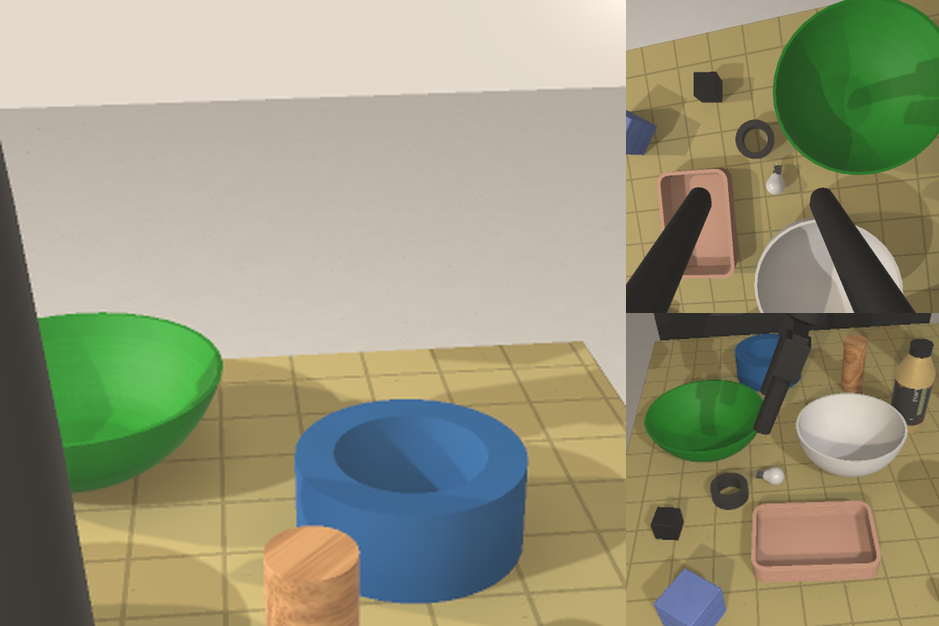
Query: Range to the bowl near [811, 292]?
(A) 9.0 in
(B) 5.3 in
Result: (A) 9.0 in
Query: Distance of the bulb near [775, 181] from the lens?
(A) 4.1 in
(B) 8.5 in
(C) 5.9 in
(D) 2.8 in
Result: (B) 8.5 in
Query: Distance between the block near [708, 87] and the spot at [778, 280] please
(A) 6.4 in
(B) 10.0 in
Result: (B) 10.0 in
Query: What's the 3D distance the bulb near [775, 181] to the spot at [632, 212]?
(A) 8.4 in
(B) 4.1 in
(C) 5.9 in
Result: (A) 8.4 in
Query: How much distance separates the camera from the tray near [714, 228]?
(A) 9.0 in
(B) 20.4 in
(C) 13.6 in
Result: (A) 9.0 in
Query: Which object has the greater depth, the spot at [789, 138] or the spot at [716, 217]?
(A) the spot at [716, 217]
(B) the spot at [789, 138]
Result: (A) the spot at [716, 217]
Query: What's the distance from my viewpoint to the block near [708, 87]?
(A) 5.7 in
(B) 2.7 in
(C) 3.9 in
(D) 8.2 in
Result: (D) 8.2 in
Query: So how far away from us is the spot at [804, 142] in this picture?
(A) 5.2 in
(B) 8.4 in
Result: (B) 8.4 in
